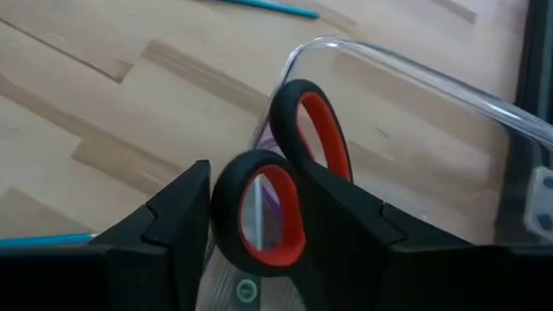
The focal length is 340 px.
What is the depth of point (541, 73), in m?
0.27
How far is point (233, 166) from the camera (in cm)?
11.1
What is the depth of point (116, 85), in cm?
23.0
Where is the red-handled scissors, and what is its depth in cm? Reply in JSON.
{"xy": [285, 260], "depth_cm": 12.3}
